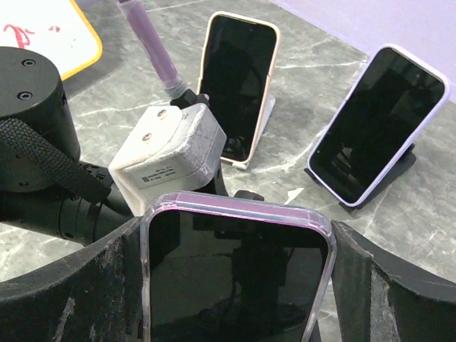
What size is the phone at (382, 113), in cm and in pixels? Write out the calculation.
True span ≈ 14.9 cm
Edges: (327, 188), (422, 61)
Span in pixels = sqrt((422 - 327)^2 + (188 - 61)^2) = 159 px
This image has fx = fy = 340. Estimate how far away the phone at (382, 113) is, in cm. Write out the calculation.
Distance = focal length * true span / span in pixels = 340 * 14.9 / 159 = 31.9 cm
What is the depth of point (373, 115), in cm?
31.7
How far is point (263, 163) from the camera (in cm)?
41.2
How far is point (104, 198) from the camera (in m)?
0.218
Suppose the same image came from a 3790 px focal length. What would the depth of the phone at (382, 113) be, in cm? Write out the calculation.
Distance = focal length * true span / span in pixels = 3790 * 14.9 / 159 = 355.2 cm
